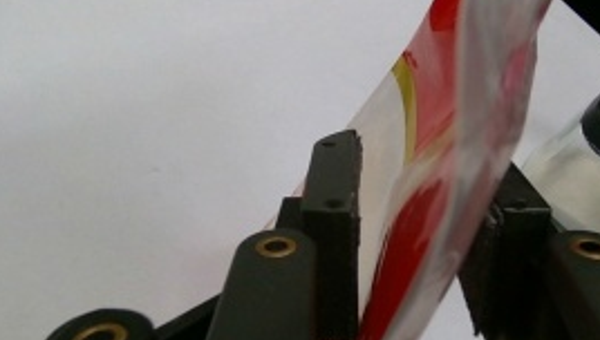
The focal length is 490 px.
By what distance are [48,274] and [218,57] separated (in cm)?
16.0

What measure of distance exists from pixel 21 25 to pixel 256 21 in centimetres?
13.8

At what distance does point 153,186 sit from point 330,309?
18.0 centimetres

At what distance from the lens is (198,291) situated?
22.5 centimetres

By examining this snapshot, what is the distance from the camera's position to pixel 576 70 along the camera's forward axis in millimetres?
456

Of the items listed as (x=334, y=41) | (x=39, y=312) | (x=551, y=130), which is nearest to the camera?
(x=39, y=312)

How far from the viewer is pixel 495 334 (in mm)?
82

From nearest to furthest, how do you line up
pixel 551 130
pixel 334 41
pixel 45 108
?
pixel 45 108, pixel 334 41, pixel 551 130

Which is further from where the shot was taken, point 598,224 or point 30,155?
point 598,224

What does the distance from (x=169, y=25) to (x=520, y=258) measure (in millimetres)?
283

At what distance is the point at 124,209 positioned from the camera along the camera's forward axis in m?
0.24

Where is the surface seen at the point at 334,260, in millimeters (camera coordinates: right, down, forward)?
(6, 15, 82)

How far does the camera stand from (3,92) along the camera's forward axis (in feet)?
0.82

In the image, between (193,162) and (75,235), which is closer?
(75,235)

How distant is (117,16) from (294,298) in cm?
28.4

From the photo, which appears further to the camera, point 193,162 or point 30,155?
point 193,162

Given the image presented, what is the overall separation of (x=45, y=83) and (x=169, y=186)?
0.273ft

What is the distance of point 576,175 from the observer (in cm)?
29.3

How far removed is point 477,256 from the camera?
3.35 inches

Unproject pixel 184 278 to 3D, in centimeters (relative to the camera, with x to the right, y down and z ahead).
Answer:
(-5.1, 4.9, 22.7)

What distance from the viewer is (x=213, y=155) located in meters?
0.27

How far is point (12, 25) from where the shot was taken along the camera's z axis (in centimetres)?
27.6

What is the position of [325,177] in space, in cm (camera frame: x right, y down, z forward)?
(0.5, 0.1, 9.0)
